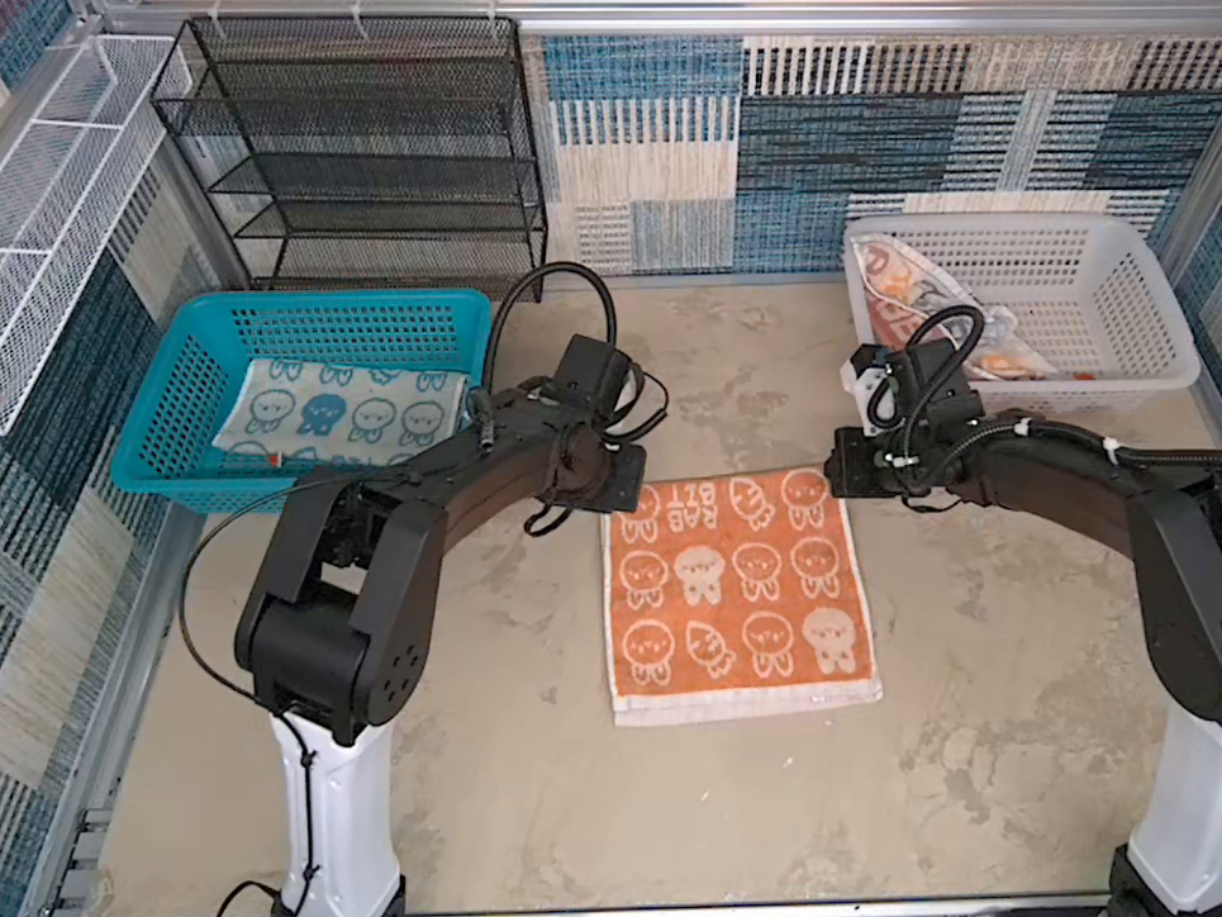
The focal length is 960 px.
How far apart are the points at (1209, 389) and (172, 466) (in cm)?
119.3
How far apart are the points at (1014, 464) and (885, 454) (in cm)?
18.4
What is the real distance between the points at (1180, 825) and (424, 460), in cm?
53.6
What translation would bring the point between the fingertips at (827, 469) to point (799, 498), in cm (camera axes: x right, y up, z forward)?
-2.9, -3.0, 0.0
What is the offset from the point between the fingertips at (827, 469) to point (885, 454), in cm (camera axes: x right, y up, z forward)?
3.1, 2.7, -13.1
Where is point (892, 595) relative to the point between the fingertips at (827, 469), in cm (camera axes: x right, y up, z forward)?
5.5, -11.9, -5.5
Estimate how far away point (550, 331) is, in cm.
118.1
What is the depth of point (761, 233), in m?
1.221
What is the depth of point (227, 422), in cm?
107.3
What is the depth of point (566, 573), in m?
0.974
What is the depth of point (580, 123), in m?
1.092
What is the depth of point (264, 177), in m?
1.103
